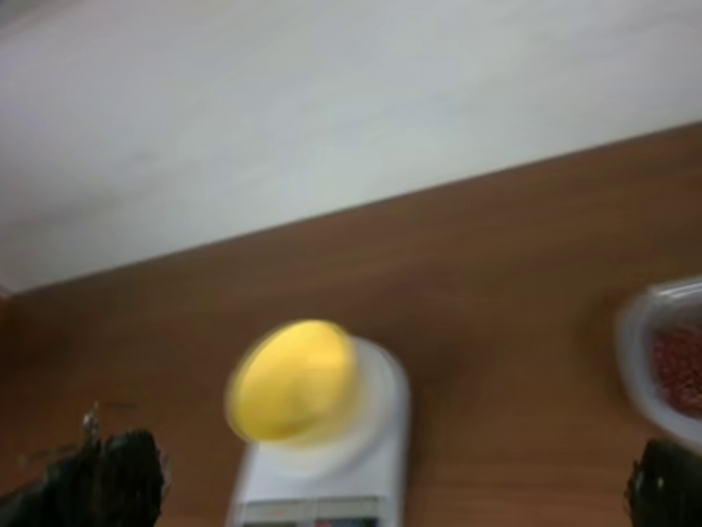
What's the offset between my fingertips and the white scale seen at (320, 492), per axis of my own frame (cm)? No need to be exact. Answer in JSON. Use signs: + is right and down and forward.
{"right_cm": -7, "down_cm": 27, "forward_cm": 23}
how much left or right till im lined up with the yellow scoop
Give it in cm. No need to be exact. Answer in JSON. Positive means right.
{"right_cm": -11}
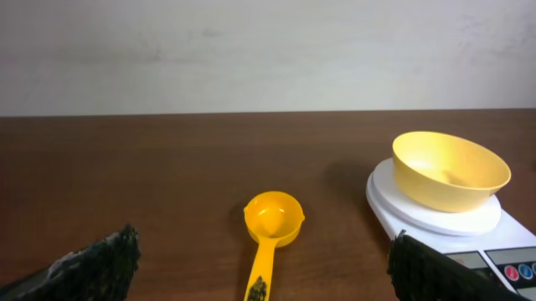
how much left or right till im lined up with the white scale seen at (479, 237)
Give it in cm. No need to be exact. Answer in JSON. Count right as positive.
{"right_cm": 23}
